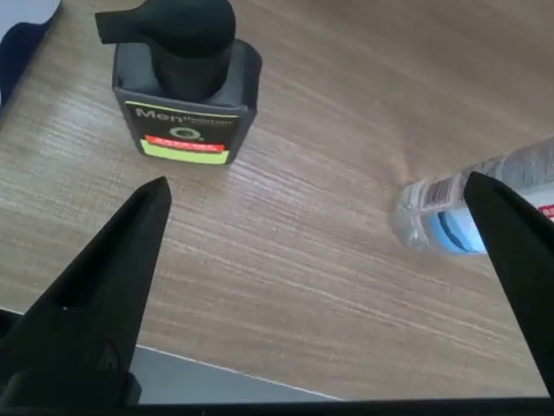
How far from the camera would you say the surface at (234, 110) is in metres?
0.172 meters

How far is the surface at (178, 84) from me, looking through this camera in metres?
0.151 meters

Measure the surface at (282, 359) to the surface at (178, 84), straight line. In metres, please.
0.192 meters

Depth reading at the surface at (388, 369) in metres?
0.276 meters

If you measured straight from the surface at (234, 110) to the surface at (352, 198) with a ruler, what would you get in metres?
0.142 meters

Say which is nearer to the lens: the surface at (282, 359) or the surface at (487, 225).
the surface at (487, 225)

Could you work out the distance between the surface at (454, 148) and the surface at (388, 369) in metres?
0.186 meters

